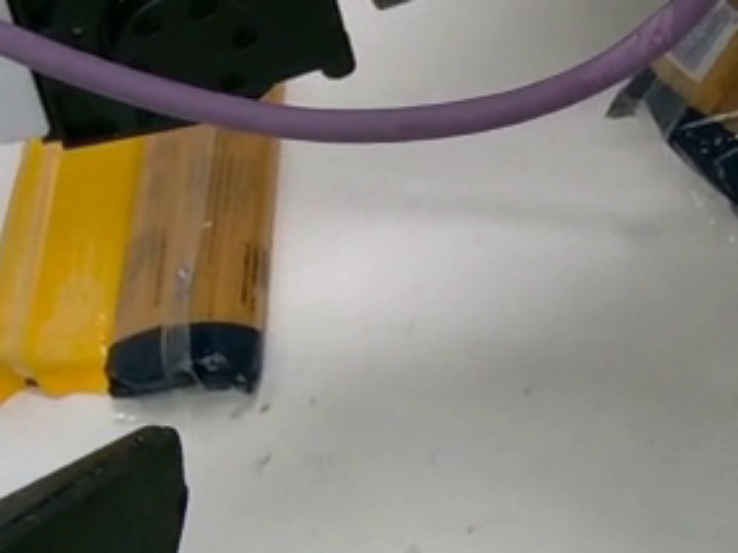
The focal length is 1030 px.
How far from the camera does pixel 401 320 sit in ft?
1.580

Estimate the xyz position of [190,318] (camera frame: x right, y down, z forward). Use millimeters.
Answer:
(-82, 20, 500)

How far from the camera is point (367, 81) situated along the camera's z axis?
0.568 metres

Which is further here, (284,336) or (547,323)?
(284,336)

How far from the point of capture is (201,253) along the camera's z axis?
0.517 m

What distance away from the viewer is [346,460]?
0.457m

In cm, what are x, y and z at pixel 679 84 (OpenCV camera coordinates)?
(11.4, -7.1, 36.7)

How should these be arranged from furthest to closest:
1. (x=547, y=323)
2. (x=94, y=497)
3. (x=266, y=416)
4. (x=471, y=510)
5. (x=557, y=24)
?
(x=557, y=24), (x=266, y=416), (x=547, y=323), (x=471, y=510), (x=94, y=497)

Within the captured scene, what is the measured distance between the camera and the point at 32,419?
549 millimetres

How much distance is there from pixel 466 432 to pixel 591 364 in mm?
61

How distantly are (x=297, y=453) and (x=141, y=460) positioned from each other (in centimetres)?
33.9

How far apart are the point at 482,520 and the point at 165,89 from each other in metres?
0.249

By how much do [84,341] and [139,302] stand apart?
0.036 meters

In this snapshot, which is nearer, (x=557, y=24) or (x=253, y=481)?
(x=253, y=481)

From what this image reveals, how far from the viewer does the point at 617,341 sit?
1.407 ft

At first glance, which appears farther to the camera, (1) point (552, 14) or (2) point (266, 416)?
(1) point (552, 14)

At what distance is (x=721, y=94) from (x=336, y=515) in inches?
9.29

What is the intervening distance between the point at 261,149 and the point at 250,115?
1.046ft

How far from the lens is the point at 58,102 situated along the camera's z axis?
0.849ft

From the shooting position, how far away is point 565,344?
1.439ft

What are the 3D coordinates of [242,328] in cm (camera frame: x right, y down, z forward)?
(-5.8, 2.5, 49.7)

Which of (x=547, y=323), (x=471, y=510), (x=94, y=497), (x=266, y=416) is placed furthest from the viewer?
(x=266, y=416)

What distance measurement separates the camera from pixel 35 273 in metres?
0.567
